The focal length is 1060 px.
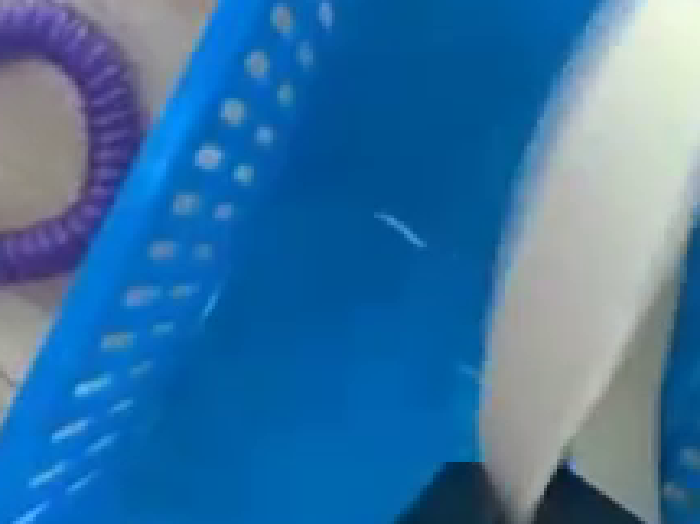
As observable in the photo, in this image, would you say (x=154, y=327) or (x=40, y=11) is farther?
(x=40, y=11)

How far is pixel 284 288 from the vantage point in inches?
7.39

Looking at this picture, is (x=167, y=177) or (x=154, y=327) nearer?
(x=167, y=177)

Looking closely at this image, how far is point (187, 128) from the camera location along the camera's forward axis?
129 millimetres

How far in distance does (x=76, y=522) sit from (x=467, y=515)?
96mm

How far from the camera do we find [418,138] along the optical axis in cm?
18.7

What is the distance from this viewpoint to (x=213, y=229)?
163mm

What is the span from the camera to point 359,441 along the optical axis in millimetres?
190

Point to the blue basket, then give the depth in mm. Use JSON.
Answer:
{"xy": [333, 437], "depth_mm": 190}

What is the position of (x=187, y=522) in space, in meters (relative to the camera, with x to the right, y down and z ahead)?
(-0.029, 0.047, 0.189)

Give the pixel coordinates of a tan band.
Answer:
(613,291)

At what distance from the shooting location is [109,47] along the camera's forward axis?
181 millimetres

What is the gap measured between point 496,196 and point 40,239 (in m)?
0.078

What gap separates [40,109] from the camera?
184mm

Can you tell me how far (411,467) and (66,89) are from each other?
8.9cm

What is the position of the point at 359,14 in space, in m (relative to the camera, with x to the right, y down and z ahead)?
(0.002, -0.042, 0.182)

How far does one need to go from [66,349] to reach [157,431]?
0.059 meters

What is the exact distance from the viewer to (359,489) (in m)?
0.191
